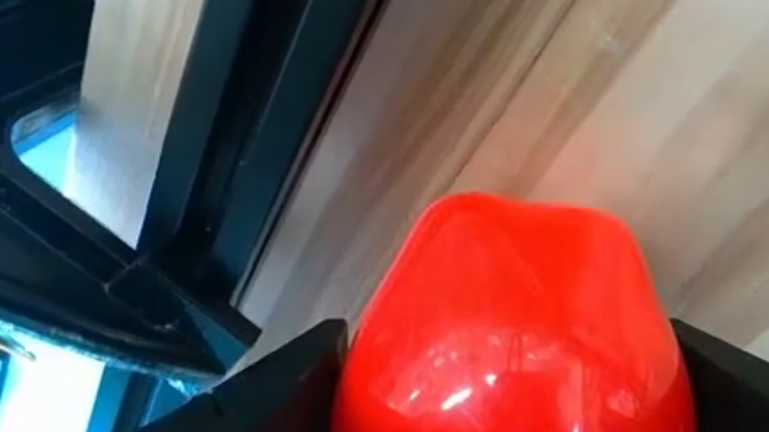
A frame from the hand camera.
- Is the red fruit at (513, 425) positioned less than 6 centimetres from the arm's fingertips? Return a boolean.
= true
